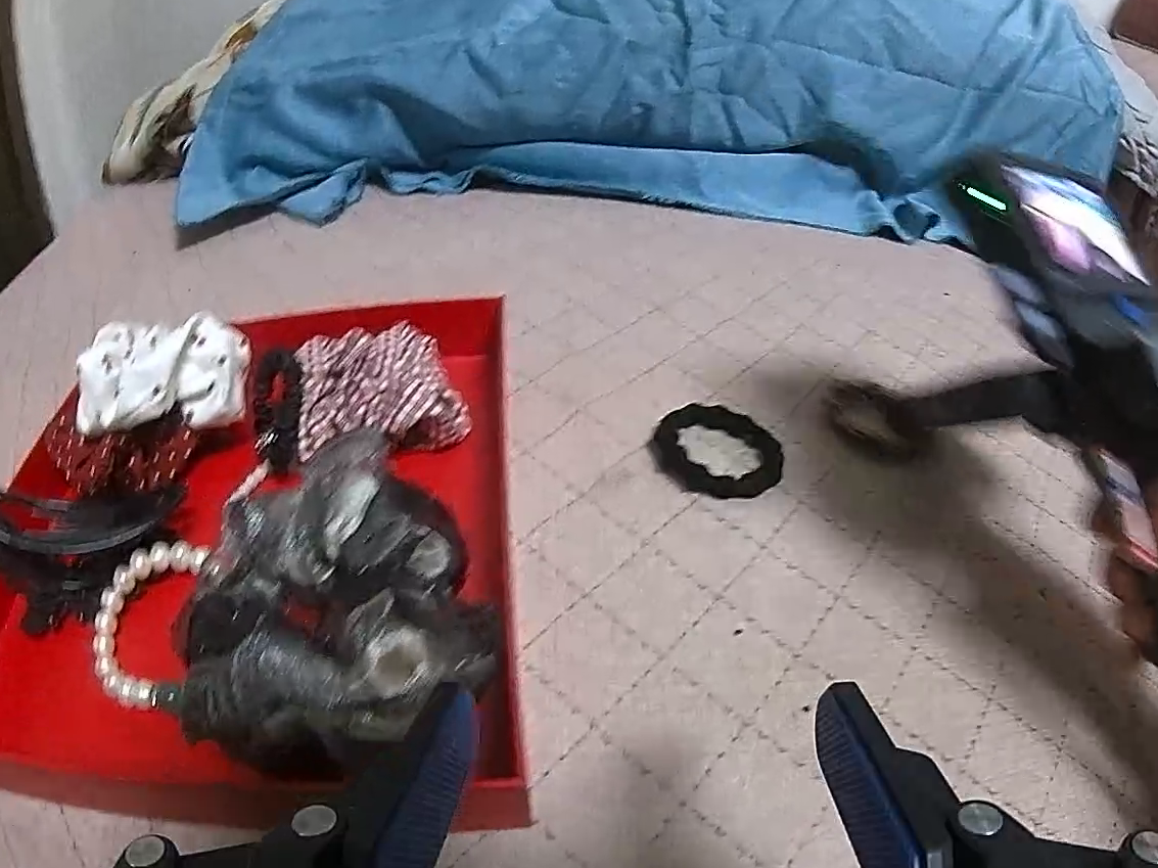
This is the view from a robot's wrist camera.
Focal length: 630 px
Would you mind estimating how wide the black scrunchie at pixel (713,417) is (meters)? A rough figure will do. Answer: 0.06 meters.
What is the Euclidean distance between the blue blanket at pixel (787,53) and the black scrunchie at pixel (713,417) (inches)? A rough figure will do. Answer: 16 inches.
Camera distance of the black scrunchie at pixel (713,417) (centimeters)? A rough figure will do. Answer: 28 centimeters.
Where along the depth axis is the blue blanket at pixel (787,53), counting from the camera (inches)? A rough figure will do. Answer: 17 inches.
